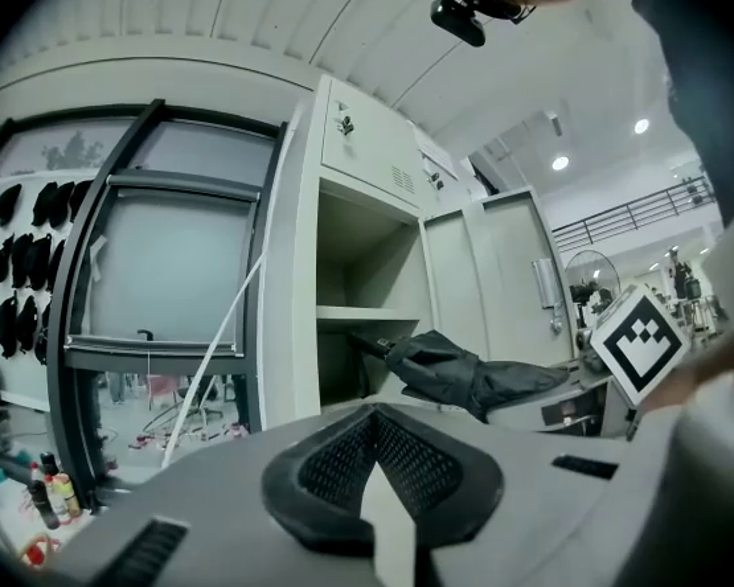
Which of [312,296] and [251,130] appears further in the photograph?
[251,130]

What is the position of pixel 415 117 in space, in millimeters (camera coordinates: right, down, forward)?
(405, -1489, 1340)

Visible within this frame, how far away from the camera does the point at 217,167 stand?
0.91 metres

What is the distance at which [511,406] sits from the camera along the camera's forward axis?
14.9 centimetres

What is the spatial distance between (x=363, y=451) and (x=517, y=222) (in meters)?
0.44

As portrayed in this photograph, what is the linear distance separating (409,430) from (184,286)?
1.04 metres

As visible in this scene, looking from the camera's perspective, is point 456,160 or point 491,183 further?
point 491,183

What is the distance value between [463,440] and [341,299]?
0.68 meters

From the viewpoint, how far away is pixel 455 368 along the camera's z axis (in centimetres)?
20.3

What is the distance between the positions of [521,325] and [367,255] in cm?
47.7

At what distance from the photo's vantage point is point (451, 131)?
1.37 metres

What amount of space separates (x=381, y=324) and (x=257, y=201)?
0.90 meters

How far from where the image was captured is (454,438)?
0.07m

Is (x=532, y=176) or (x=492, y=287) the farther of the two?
(x=532, y=176)

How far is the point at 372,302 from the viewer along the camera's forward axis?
1.959 ft

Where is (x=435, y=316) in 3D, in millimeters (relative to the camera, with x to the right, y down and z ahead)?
(138, 46, 385)

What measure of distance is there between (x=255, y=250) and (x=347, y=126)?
2.305 ft

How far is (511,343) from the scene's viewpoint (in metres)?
0.30

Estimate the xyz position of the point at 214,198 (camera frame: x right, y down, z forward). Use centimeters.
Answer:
(-77.0, -48.6, 82.0)

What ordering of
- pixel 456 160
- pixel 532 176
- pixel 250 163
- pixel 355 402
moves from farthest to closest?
pixel 532 176
pixel 250 163
pixel 456 160
pixel 355 402

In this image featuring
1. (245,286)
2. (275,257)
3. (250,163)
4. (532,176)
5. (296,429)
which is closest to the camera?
(296,429)

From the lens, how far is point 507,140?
320.9cm

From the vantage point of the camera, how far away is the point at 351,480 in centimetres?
7.5
